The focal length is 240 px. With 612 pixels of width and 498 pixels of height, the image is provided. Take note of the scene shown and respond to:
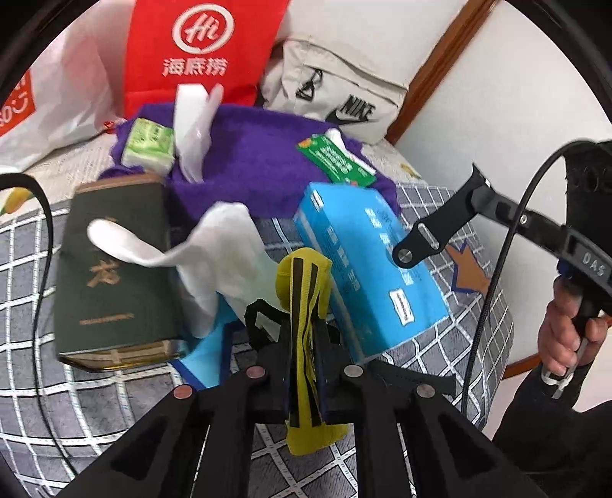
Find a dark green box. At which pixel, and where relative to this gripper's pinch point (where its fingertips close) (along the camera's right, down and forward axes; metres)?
(115, 268), offset (-0.096, -0.033, -0.036)

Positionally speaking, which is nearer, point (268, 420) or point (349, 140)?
point (268, 420)

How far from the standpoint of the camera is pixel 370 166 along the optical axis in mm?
320

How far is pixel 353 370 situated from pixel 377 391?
1.3 cm

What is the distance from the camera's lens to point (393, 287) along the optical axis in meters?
0.164

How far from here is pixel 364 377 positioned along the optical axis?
2.89 inches

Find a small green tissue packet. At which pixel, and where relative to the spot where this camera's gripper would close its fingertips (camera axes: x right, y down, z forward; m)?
(149, 146), offset (-0.145, -0.150, 0.040)

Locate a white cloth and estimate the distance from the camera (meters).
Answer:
(226, 245), 0.133 meters

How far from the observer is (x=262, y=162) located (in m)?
0.278

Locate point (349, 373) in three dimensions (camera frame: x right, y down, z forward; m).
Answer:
(0.017, 0.038, 0.076)

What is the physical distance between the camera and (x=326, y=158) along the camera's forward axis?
0.317 metres

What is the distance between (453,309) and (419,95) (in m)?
0.658

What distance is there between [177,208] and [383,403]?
18.9cm

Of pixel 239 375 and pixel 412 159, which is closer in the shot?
pixel 239 375

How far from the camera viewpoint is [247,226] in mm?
166

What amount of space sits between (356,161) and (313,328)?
0.962 feet

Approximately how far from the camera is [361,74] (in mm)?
332

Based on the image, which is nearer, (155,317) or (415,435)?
(415,435)

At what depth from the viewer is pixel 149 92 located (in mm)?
226

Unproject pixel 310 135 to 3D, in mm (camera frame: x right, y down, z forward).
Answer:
(16, -222, 356)
